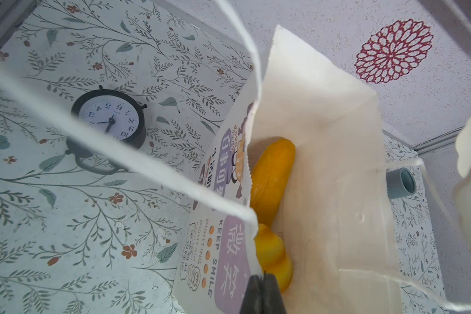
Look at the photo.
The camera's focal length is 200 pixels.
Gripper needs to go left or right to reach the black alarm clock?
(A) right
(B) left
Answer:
(B)
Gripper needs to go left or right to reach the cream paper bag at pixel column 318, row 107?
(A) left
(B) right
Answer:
(B)
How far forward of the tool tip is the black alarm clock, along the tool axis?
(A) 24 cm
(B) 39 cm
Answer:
(A)
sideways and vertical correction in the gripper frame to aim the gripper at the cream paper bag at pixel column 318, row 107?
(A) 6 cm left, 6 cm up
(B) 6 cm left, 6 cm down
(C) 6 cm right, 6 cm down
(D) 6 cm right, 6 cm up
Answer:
(D)
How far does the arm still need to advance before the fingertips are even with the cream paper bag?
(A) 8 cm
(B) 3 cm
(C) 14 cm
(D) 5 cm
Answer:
(C)
